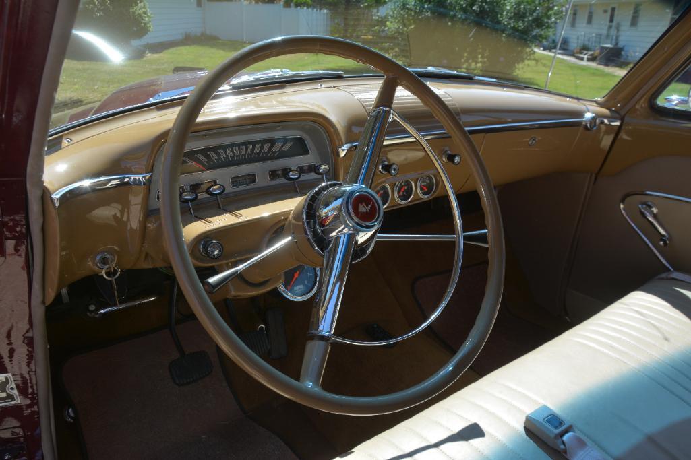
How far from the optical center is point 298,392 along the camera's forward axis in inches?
40.6

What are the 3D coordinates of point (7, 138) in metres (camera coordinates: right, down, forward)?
(-0.59, -0.16, 1.03)

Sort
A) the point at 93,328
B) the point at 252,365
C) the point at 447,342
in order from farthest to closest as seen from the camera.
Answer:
1. the point at 447,342
2. the point at 93,328
3. the point at 252,365

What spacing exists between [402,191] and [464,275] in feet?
3.45

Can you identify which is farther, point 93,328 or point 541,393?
point 93,328

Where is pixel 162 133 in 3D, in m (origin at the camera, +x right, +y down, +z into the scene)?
(-0.46, -0.24, 1.47)

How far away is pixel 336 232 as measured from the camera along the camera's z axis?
3.82 feet

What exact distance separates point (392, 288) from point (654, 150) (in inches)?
49.5

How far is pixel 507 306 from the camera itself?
288cm

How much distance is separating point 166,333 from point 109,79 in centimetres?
109

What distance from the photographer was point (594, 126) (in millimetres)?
2465

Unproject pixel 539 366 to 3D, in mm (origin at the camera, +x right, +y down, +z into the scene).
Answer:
(490, 344, 1475)

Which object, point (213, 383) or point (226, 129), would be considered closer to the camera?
point (226, 129)

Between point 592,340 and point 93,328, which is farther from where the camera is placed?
point 93,328

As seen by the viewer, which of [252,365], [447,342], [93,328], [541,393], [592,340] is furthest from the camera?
[447,342]

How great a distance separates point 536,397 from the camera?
134cm

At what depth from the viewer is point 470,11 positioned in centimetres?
226

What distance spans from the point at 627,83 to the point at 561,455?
1.84 m

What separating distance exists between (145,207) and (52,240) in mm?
296

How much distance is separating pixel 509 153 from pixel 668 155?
63cm

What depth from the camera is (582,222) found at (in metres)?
2.70

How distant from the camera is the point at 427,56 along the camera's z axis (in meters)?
2.31

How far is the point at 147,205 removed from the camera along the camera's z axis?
1.48 m
